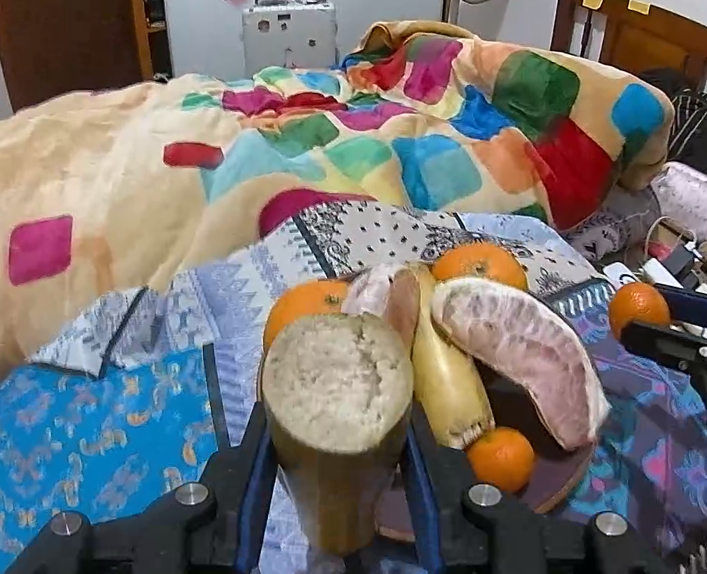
Need depth of the dark brown plate located at (561,476) from the camera. Report lengths in centimeters. Format: JSON

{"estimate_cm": 17.5}

Which of the patterned cloth located at (60,434) and the surface at (156,74) is the camera farther from? Format: JSON

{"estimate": "surface at (156,74)"}

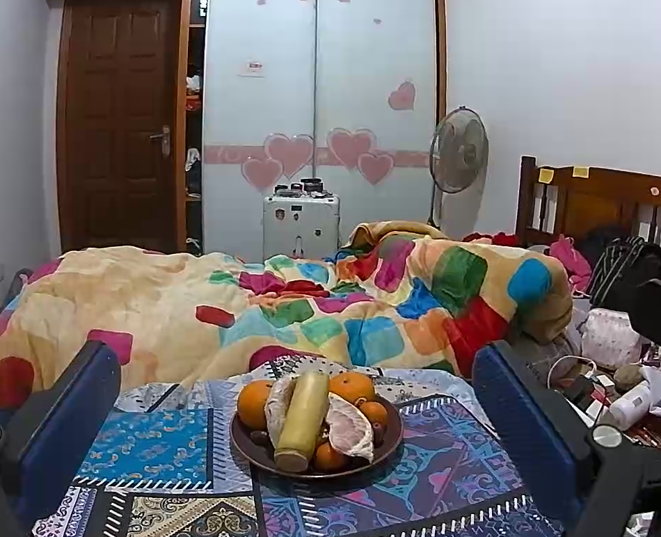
Need depth of the peeled pomelo wedge located at (351,426) from the camera. Report lengths in centimeters. Format: JSON

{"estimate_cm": 42.2}

Which of the surface at (10,242) and the surface at (427,206) is the camera farther from? Format: JSON

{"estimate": "surface at (427,206)"}

